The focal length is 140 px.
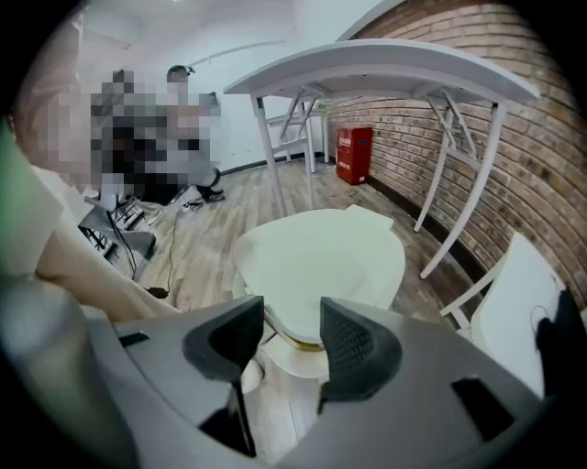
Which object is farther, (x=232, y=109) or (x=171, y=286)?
(x=232, y=109)

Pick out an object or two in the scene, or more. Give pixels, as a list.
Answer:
- lid (321, 260)

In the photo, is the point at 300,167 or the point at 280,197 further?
the point at 300,167

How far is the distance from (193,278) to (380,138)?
1679mm

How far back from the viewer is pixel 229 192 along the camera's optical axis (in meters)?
1.592

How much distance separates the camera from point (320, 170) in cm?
170.1

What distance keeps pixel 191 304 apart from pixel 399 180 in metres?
1.551

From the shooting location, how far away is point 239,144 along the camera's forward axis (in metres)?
2.066

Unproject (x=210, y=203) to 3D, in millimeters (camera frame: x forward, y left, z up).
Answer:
(1445, 986, 313)

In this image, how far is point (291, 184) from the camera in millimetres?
1479

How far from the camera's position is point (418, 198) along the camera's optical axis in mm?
717

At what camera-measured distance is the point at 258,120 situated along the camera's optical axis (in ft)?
1.339

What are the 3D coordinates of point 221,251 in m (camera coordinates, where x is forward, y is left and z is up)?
(0.832, 0.481, -0.138)

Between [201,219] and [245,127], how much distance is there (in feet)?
5.789

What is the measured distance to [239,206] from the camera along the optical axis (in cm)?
126.4

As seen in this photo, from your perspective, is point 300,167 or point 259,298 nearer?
point 259,298

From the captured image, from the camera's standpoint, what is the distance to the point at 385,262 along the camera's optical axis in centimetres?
18.4

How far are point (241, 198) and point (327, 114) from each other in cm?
169.6
